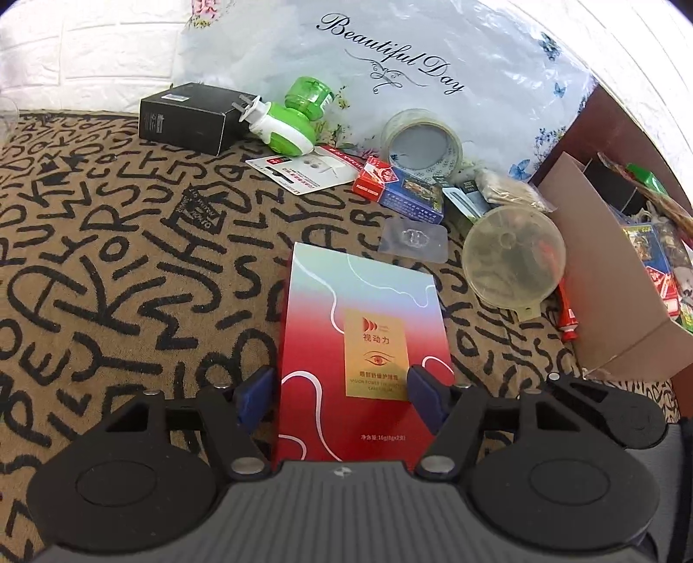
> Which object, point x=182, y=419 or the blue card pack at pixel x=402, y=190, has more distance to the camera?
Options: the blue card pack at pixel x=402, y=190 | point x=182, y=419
the blue card pack at pixel x=402, y=190
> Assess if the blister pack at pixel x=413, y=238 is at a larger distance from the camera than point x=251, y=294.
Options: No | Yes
Yes
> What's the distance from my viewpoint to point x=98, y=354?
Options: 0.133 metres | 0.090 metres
0.133 metres
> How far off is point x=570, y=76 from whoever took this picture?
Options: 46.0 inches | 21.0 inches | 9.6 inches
9.6 inches
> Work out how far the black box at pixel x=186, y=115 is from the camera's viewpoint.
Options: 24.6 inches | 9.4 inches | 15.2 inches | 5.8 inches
9.4 inches
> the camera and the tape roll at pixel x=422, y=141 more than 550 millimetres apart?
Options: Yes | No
No
